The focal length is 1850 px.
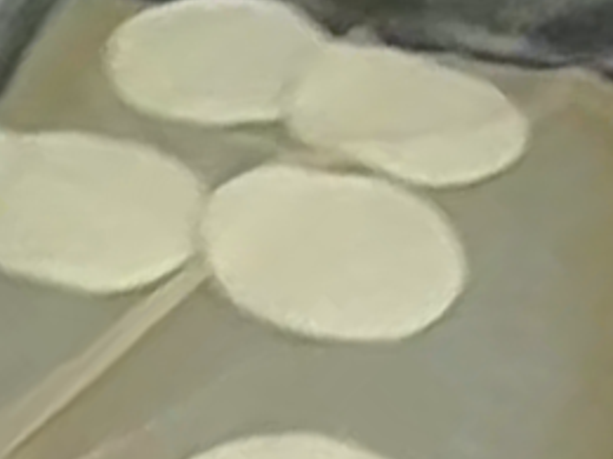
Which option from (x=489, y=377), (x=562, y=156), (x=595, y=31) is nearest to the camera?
(x=489, y=377)

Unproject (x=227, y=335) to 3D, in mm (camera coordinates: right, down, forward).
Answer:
(-36, 48, 834)

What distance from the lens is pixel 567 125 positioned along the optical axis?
0.985 metres

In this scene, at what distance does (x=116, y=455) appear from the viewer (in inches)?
28.28

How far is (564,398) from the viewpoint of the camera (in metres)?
0.813

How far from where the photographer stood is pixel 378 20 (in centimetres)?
106.0

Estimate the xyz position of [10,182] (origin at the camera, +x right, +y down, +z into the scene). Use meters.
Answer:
(-0.142, -0.023, 0.885)

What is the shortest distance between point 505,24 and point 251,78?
16.7 centimetres

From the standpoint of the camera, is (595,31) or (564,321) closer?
(564,321)

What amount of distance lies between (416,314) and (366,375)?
5.6 cm

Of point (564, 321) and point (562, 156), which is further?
point (562, 156)

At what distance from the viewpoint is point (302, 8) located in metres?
1.050

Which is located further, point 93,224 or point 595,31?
point 595,31

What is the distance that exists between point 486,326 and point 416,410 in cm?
8.0

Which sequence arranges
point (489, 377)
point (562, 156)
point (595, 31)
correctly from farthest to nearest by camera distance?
1. point (595, 31)
2. point (562, 156)
3. point (489, 377)

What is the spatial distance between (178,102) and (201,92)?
0.014 metres

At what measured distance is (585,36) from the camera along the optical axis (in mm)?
1060

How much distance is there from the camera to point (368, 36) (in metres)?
1.052

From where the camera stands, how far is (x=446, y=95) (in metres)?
1.008

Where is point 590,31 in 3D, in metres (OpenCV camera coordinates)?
(0.160, -0.111, 1.059)

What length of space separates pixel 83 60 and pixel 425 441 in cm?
31.4

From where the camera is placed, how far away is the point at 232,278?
0.851 m

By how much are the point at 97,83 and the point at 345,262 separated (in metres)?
0.183
